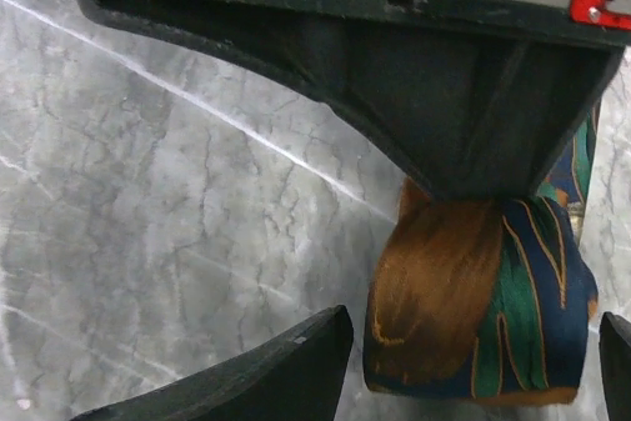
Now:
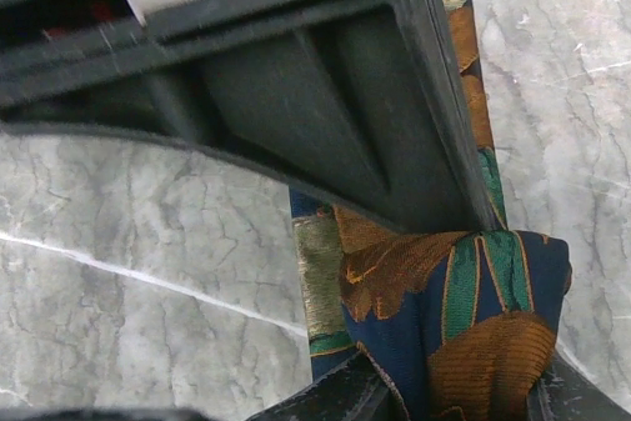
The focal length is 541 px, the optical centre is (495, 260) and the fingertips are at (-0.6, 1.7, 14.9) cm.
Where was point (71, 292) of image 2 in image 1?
[113, 93]
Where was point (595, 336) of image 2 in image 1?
[599, 257]
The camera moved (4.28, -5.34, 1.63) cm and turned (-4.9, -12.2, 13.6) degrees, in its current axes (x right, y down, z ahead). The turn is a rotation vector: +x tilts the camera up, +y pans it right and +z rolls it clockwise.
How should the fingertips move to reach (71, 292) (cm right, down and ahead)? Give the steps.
Same point in image 1: (113, 93)
Lens distortion: small
Without the rotation = (113, 93) rotated by (4.9, 12.2, -13.6) degrees = (229, 138)
Shift in x = 229 - 71 = 158 px
Pixels from centre = 229 - 495 = -266 px
Depth = (focal length * move right - pixels from centre * move ahead) / shift = (541 * 4.28 - (-266) * 1.63) / 158 = (2315.48 - (-433.58)) / 158 = 2749.06 / 158 = 17.4 cm
Right of the camera: about -13.8 cm
Down from the camera: about 1.0 cm
Offset = (right, down, depth) - fingertips = (-13.8, 1.0, 17.4) - (-0.6, 1.7, 14.9) = (-13.2, -0.7, 2.5) cm
Would the fingertips close on that exact spot? no
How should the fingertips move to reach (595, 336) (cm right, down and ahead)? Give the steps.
Same point in image 1: (599, 257)
Lens distortion: small
Without the rotation = (599, 257) rotated by (4.9, 12.2, -13.6) degrees = (716, 169)
Shift in y = 169 - 336 = -167 px
Pixels from centre = 169 - 260 = -91 px
Depth = (focal length * move down - pixels from centre * move ahead) / shift = (541 * (-5.34) - (-91) * 1.63) / (-167) = (-2888.94 - (-148.33)) / (-167) = -2740.61 / (-167) = 16.4 cm
Right of the camera = (x - centre x) * depth / focal length = (595 - 495) * 16.4 / 541 = 3.0 cm
Down from the camera = (y - centre y) * depth / focal length = (336 - 260) * 16.4 / 541 = 2.3 cm
Offset = (right, down, depth) - fingertips = (3.0, 2.3, 16.4) - (-0.6, 1.7, 14.9) = (3.6, 0.6, 1.5) cm
Would the fingertips close on that exact spot? maybe
